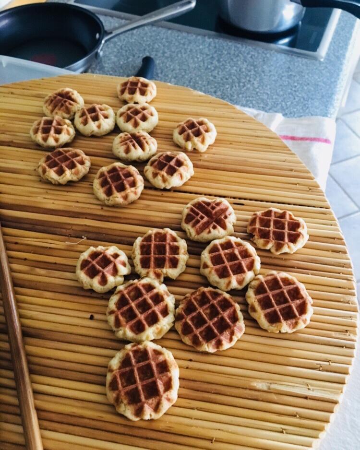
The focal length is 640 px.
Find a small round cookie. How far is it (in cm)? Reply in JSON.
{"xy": [142, 381], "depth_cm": 56.3}
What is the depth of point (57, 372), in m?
0.58
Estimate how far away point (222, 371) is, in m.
0.57
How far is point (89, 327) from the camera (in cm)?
59.6
